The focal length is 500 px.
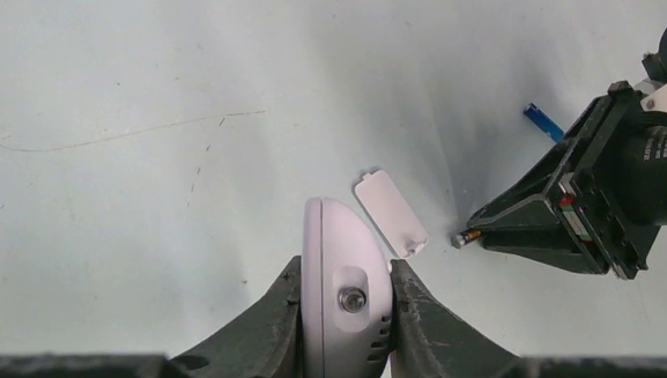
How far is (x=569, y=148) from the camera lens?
11.77 inches

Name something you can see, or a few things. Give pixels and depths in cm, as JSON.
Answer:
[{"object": "white remote control", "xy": [338, 318], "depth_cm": 10.0}, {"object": "blue battery", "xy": [541, 121], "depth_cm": 39.1}]

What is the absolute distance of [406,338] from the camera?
0.299 feet

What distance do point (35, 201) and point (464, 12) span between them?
328 millimetres

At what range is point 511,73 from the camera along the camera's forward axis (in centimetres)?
40.0

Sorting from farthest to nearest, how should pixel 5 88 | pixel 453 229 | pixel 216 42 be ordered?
pixel 453 229 > pixel 216 42 > pixel 5 88

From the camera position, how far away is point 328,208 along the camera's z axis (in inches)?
4.22

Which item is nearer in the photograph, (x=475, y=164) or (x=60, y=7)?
(x=60, y=7)

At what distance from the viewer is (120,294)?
276 millimetres

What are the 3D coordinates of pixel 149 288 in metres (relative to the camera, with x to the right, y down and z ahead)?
(-0.102, 0.056, 0.282)

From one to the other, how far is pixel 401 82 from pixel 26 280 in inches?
10.42

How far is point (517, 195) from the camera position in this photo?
316 mm

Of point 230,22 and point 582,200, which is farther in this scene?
point 230,22

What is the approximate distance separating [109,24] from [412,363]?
0.298m

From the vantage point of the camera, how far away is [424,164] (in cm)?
35.5

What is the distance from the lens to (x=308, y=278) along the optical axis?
3.96 inches

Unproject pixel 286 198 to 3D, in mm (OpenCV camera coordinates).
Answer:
(-29, 6, 318)

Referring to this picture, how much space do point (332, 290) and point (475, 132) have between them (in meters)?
0.303
